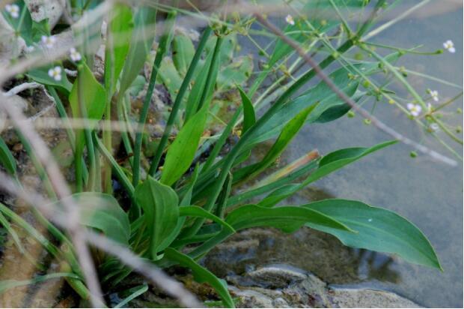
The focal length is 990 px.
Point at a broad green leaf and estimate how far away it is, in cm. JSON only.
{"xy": [269, 220], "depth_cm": 87.4}
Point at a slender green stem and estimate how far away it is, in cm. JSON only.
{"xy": [149, 94], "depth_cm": 92.2}
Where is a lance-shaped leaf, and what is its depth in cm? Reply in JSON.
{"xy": [323, 170], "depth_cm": 88.9}
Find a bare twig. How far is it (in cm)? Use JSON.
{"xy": [349, 99], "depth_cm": 64.6}
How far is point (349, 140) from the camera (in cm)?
126.2
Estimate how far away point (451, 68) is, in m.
1.375
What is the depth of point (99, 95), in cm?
84.5
